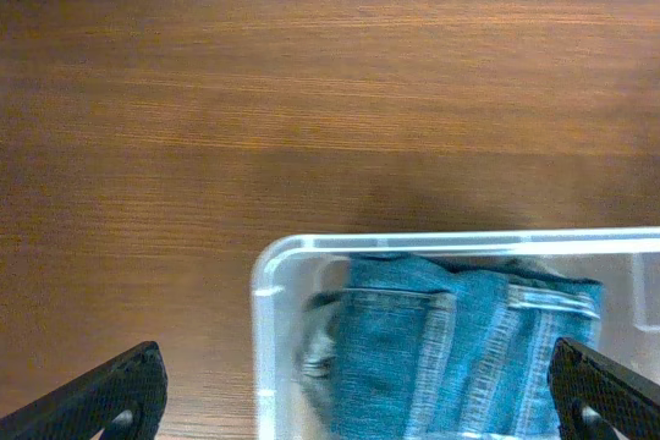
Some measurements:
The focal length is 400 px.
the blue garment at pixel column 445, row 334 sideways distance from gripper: Right: 50 mm.
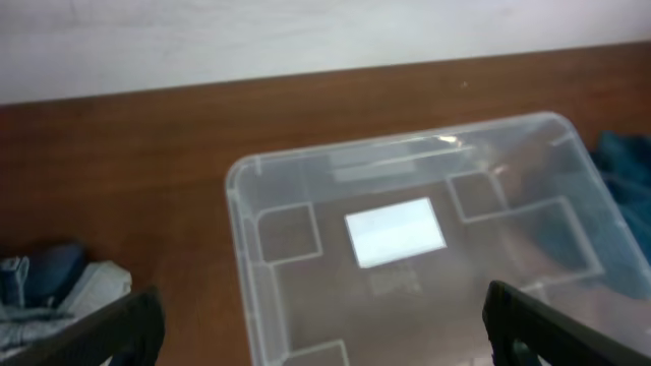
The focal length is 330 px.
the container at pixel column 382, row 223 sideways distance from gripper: Right: 76 mm.
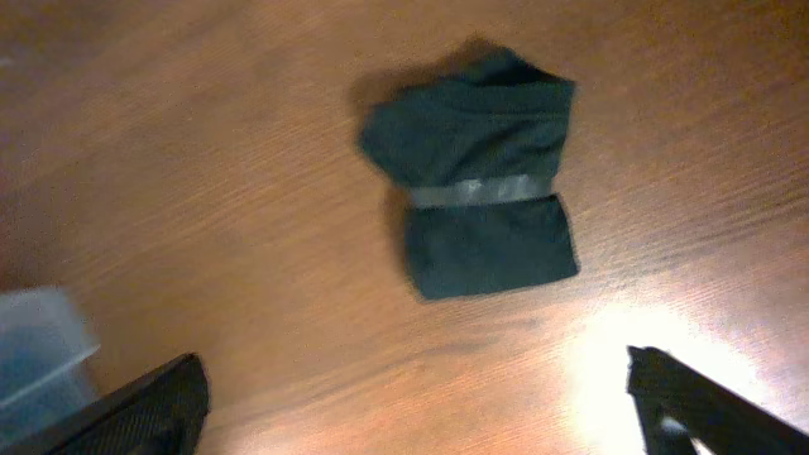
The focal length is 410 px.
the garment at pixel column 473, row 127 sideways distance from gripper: Right: 47 mm.
